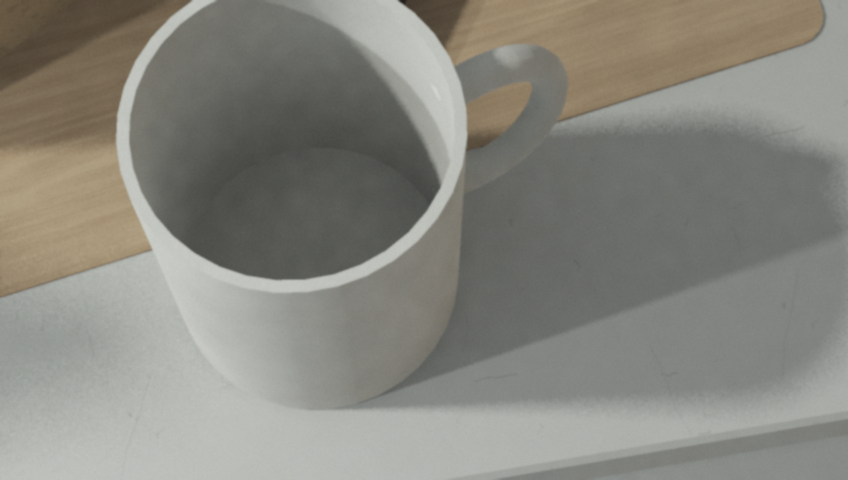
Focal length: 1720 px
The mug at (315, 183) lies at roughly 52.6 centimetres from the camera.
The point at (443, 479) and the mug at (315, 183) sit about 9.8 centimetres from each other.
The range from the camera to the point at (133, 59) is 54.5 centimetres.
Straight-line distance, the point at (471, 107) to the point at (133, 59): 10.8 centimetres.
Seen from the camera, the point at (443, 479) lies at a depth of 50.1 centimetres.
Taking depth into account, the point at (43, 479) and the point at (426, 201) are 14.0 centimetres apart.
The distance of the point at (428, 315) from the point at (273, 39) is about 8.6 centimetres.
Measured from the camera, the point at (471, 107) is 53.9 centimetres away.
